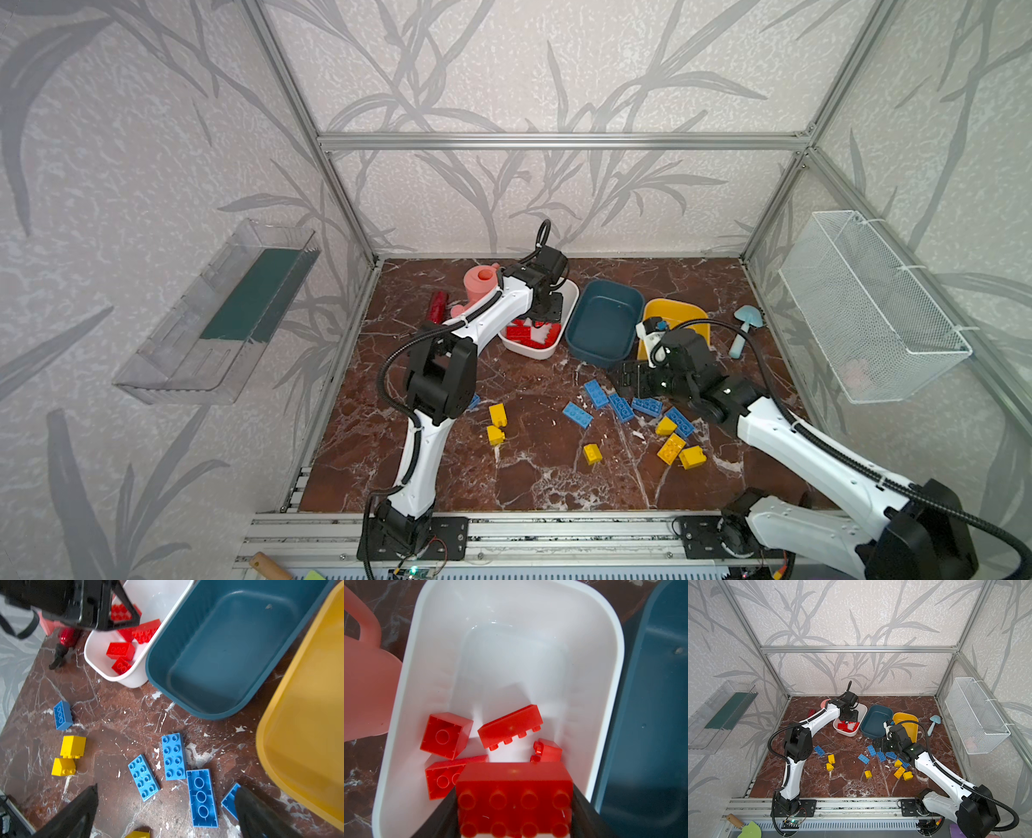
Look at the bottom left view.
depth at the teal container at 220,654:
26 centimeters
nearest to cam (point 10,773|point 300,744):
Point 300,744
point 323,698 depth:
20 centimeters
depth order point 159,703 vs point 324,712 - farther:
Point 159,703
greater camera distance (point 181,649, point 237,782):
Point 181,649
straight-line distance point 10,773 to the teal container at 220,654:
61 centimeters
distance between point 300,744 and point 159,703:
21 centimeters
